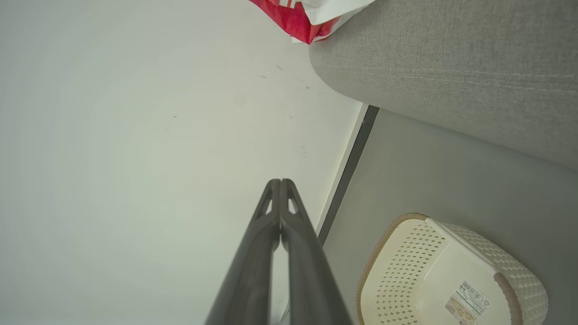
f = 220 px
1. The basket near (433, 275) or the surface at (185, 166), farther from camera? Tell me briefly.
The surface at (185, 166) lies farther out.
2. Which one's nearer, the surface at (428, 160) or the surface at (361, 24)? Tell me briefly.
The surface at (361, 24), by the look of it.
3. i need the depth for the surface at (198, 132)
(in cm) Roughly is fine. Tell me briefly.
Looks like 61 centimeters.
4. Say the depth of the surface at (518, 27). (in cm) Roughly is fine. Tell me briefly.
That's 11 centimeters.
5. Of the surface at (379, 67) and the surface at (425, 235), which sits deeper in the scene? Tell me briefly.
The farther one is the surface at (425, 235).
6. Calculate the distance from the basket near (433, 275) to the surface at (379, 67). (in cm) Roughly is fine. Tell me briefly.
Close to 47 centimeters.
